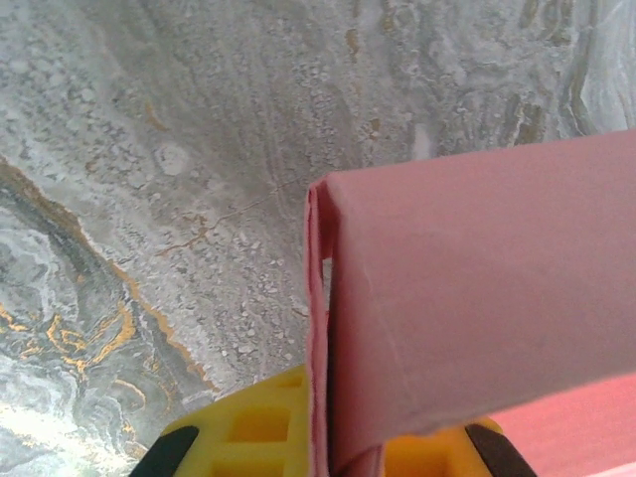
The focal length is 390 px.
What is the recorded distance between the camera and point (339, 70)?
153mm

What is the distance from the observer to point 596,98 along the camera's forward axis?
25.7 cm

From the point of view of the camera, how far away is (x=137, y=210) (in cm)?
12.8

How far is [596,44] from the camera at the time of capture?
24.0 cm

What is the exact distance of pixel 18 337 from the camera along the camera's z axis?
119 mm

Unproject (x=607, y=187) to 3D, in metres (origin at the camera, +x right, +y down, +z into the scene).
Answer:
(0.068, -0.012, 0.092)

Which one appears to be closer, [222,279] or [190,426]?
[190,426]

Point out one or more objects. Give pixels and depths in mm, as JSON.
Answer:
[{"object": "paper box", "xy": [477, 299], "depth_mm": 70}]

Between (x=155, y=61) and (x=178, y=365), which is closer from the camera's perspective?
(x=155, y=61)

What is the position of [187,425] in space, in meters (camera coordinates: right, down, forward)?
(-0.022, 0.030, 0.063)

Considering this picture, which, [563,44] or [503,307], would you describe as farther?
[563,44]

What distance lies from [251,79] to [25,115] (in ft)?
0.223

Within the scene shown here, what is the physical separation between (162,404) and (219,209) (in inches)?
3.15

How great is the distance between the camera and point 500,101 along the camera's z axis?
20.7 centimetres

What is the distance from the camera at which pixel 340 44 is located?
0.150 metres

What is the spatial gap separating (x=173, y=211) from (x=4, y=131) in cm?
5.0

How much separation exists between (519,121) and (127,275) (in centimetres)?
21.4

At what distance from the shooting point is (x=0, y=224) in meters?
0.109
